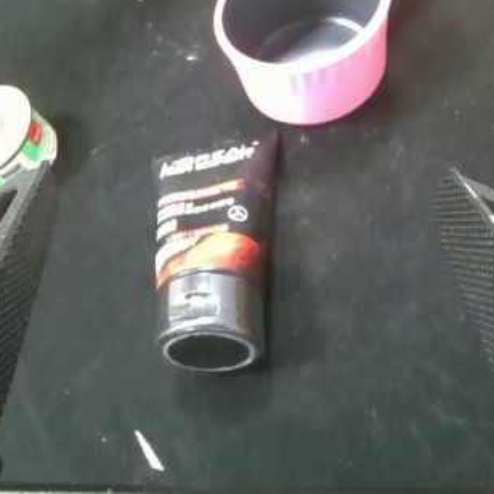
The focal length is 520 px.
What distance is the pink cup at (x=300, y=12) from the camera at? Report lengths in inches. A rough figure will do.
roughly 13 inches

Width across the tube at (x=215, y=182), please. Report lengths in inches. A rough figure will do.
roughly 2 inches

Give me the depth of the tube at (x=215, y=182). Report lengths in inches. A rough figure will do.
roughly 11 inches

